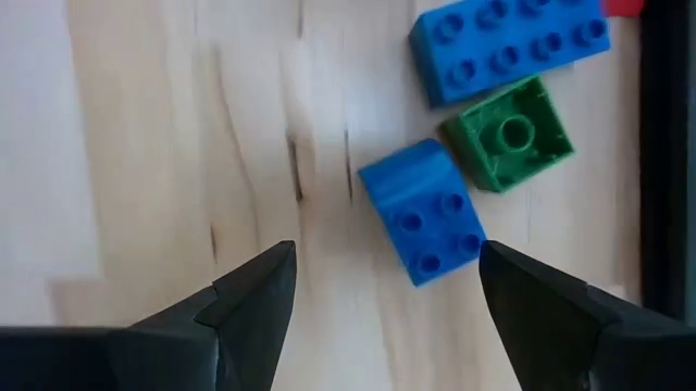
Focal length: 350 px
Imagine wiping the image blank with a sideways stroke beginning at the left border. Does the green block at (506, 136) vanish ahead of the centre point? Answer in JSON.
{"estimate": "no"}
If the photo were rotated a quarter turn clockwise, would the blue block at (486, 42) end up nearer the top or bottom? Answer in JSON.
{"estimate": "bottom"}
